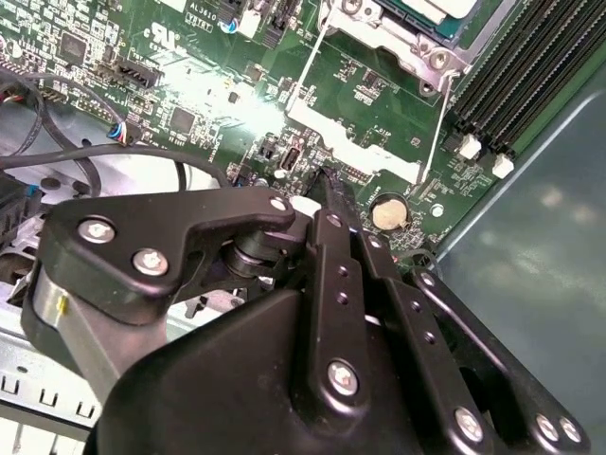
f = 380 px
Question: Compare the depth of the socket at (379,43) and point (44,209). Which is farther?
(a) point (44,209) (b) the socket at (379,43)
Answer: a

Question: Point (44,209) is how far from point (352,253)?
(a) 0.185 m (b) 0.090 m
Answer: a

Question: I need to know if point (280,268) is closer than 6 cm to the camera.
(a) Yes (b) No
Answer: b

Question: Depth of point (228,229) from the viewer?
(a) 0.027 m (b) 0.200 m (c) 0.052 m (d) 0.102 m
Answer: d

